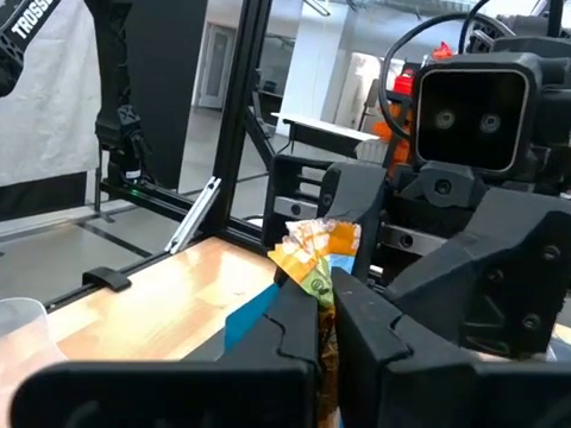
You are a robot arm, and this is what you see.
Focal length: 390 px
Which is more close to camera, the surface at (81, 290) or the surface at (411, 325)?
The surface at (411, 325).
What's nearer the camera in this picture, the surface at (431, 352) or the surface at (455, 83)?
The surface at (431, 352).
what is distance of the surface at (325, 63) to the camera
Roughly 463.3 cm.
